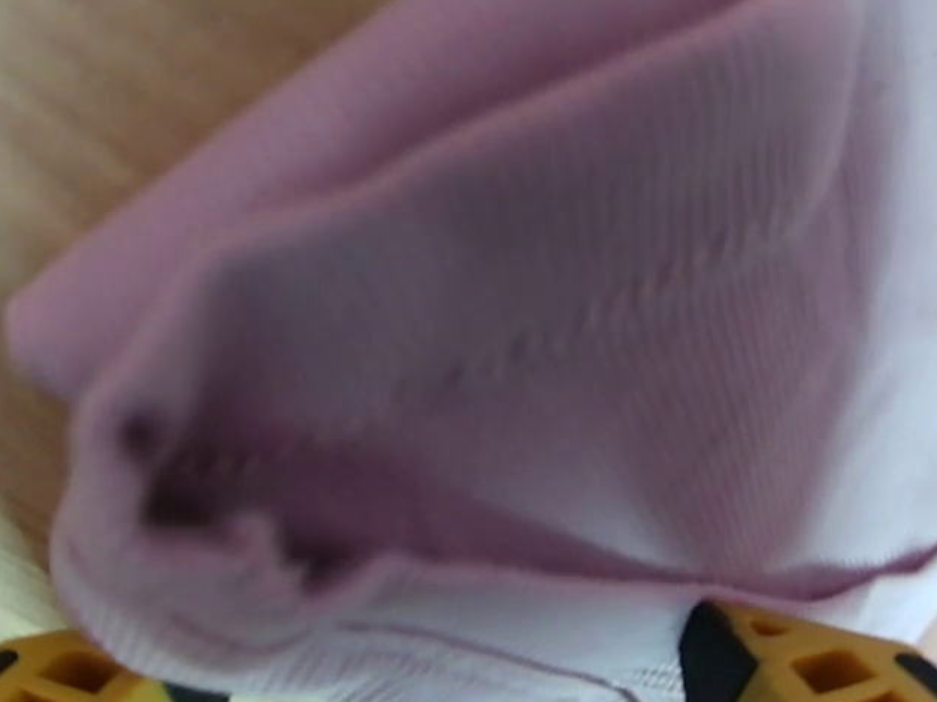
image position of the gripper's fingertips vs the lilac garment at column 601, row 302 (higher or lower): lower
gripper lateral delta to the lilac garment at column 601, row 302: 1.3 cm right
